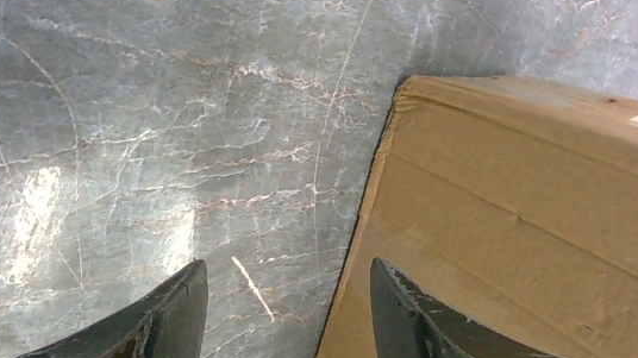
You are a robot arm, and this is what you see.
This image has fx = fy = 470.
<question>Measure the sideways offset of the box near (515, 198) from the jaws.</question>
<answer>right: 10.7 centimetres</answer>
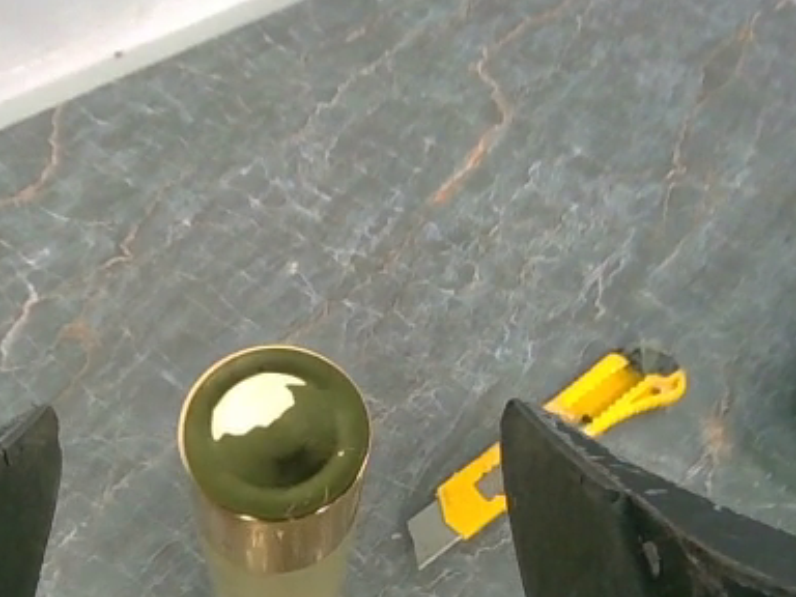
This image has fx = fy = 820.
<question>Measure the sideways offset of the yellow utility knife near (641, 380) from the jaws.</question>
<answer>right: 15.5 centimetres</answer>
